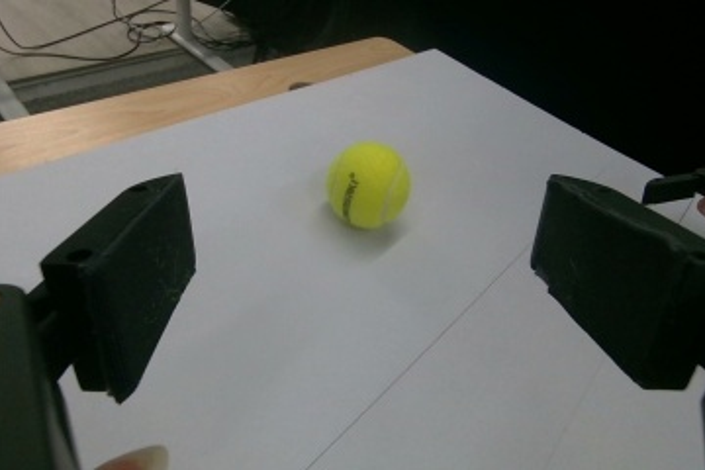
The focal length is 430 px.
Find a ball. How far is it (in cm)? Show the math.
Pixel: (369, 183)
Opposite edges: (368, 141), (368, 228)
Size in the image = 228 - 141 = 87 px
True size ≈ 6.5 cm
Depth = focal length * true size / size in the image = 430 * 6.5 / 87 = 32.1 cm
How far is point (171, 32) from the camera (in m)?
2.034
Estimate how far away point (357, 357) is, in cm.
26.7
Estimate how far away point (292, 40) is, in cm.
190.1
